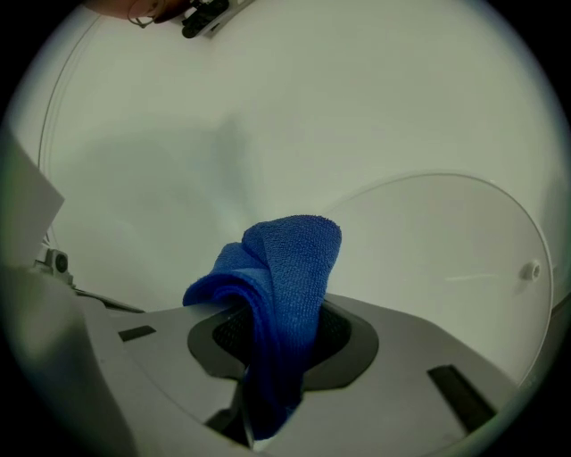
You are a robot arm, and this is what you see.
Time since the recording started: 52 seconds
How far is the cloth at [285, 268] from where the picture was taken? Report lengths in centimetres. 8.3 centimeters
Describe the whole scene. A fisheye view shows a grey and black gripper holding a folded blue cloth in front of a large, plain white surface. A rounded white panel with a small round fitting is on the right. At the top edge, part of what looks like a hand is visible next to a black and grey object.
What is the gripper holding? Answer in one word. Cloth
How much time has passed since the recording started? 52 seconds
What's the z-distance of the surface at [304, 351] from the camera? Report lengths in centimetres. 6.9 centimeters
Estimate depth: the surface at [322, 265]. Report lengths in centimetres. 8.5 centimeters
